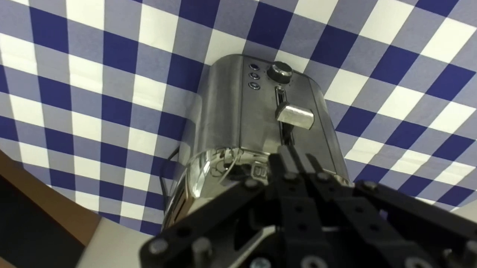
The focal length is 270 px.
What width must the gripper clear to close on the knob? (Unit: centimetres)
2.4 cm
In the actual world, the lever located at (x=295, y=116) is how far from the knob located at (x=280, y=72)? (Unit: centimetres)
8.4 cm
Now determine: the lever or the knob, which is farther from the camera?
The knob
